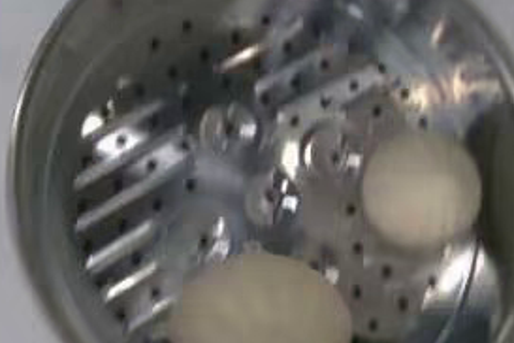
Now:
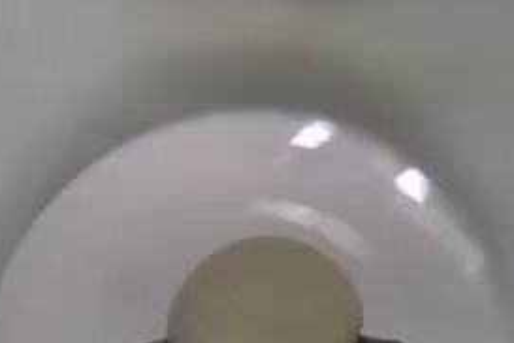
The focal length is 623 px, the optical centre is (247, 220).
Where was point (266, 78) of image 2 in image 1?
out of view
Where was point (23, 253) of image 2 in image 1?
out of view
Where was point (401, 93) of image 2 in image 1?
out of view
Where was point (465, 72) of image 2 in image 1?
out of view
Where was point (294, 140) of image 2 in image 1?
out of view
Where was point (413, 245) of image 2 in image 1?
out of view
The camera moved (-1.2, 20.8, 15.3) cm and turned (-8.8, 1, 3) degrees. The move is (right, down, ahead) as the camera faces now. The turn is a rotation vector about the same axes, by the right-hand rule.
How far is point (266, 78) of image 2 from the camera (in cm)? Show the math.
In image 1: out of view, so can't triangulate
Depth: about 38.9 cm
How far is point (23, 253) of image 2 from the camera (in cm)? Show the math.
In image 1: out of view, so can't triangulate
Depth: about 34.1 cm
